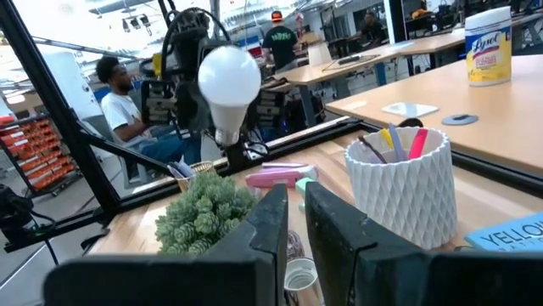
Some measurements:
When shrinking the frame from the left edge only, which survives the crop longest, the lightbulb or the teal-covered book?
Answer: the teal-covered book
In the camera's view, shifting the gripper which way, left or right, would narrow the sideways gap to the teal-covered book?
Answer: right
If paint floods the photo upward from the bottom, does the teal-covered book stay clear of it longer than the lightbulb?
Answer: no
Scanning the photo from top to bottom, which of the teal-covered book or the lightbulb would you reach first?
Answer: the lightbulb
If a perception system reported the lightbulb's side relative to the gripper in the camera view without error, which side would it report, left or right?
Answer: left
